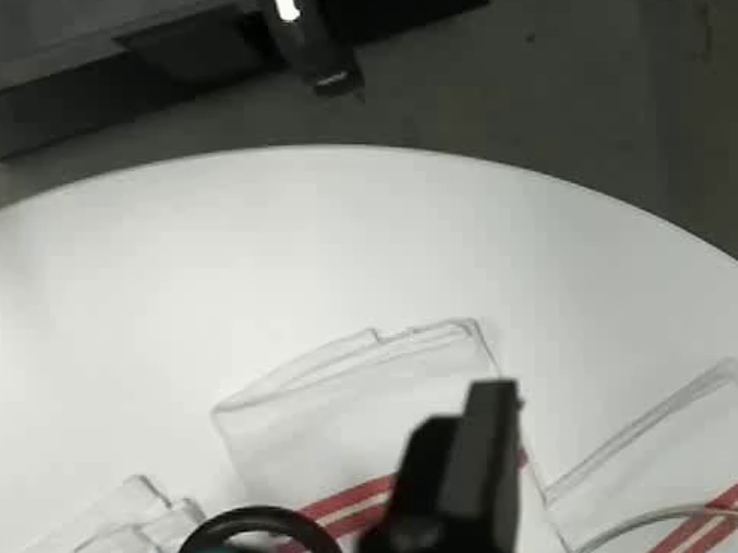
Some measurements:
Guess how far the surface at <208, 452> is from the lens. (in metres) About 0.660 m.
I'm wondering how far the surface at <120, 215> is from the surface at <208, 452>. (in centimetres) Just about 14.0 cm.
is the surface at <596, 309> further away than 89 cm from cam no
